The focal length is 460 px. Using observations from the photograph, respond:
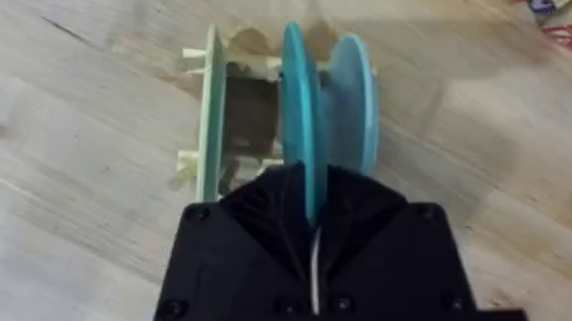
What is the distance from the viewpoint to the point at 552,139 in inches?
12.42

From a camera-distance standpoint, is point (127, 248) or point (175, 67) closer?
point (175, 67)

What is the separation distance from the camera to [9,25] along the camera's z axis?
1.027 ft

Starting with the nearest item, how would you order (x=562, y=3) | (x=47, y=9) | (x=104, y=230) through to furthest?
(x=562, y=3) < (x=47, y=9) < (x=104, y=230)

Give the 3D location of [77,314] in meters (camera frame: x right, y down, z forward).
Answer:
(-0.153, 0.113, 0.354)

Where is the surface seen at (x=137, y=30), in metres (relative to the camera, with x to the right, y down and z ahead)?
(-0.099, -0.087, 0.311)

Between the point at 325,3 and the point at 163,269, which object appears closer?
the point at 325,3

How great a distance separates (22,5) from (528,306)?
0.41 m

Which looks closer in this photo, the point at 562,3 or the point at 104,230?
the point at 562,3

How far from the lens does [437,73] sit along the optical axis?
30.9 cm

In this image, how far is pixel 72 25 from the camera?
0.31 metres

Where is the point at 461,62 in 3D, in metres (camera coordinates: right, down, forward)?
(0.119, -0.067, 0.307)

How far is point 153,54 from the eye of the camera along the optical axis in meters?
0.31

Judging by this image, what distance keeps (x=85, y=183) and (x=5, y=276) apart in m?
0.09

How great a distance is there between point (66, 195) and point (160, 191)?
6.6 cm

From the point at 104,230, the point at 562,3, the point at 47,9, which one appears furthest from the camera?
the point at 104,230

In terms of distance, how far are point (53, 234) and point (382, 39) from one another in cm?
27.0

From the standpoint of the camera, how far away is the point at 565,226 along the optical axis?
0.33 m

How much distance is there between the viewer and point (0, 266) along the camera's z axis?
349mm

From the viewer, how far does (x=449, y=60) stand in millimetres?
307

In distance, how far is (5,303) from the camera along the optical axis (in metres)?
0.35

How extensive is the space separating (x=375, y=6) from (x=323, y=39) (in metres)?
0.04

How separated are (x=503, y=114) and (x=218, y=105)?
0.21m
